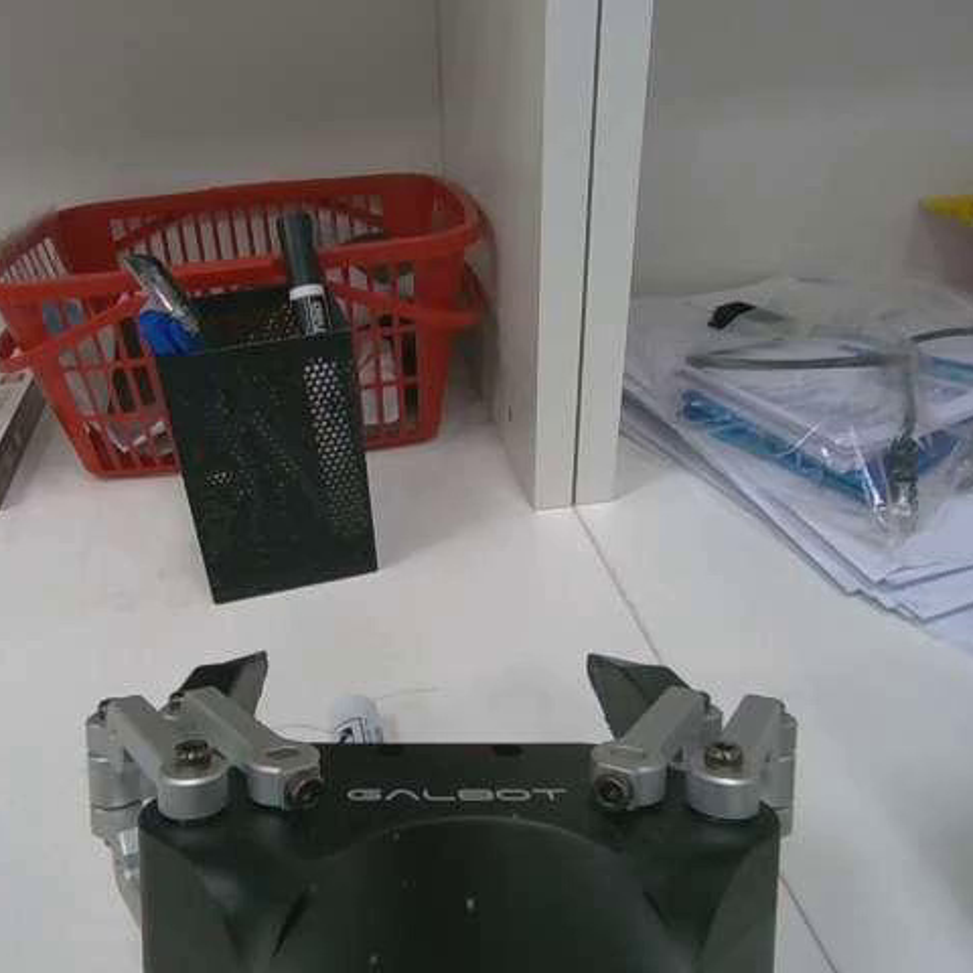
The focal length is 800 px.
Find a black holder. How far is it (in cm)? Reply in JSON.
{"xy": [266, 416], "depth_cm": 29.5}
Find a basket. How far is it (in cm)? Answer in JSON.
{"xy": [104, 410], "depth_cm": 39.8}
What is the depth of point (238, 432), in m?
0.296
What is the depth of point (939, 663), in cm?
27.3
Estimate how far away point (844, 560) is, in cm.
31.0
